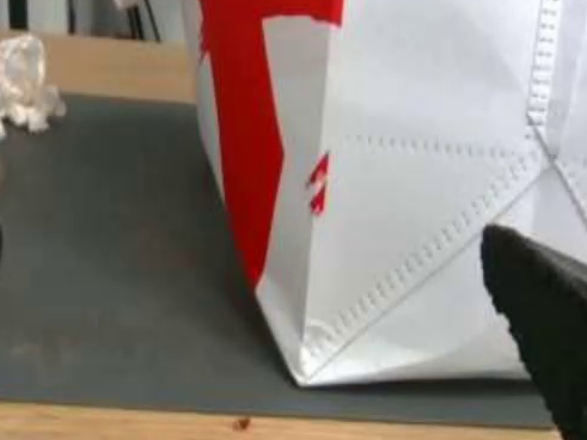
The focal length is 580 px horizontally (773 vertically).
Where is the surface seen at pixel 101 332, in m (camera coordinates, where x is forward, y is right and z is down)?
(0.308, -0.106, 0.047)

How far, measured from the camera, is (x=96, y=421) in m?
0.26

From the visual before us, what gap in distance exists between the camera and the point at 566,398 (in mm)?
106

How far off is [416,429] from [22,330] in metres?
0.21

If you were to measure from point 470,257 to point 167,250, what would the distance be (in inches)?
7.46

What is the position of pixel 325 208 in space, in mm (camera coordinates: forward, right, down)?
(281, 14, -4)

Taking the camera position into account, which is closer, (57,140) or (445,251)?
(445,251)

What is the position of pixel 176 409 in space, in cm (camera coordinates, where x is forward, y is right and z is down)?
(27.9, -5.8, 7.0)

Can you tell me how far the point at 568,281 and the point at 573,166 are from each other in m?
0.21

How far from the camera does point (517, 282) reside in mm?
121

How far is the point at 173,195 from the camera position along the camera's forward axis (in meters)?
0.45

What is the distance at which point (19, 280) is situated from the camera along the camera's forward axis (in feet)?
1.08

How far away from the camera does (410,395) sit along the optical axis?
1.059ft

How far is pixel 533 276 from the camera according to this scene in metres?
0.12

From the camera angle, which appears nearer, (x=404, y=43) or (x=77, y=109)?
(x=404, y=43)

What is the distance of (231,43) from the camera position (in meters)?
0.29

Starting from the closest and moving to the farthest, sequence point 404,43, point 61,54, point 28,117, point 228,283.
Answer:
point 404,43 < point 228,283 < point 28,117 < point 61,54

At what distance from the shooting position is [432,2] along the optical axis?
0.26m

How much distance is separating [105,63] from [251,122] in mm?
480

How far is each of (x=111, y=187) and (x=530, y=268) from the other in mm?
375

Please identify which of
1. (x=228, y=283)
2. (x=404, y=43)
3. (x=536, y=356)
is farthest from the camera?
(x=228, y=283)

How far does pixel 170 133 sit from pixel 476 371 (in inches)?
12.91
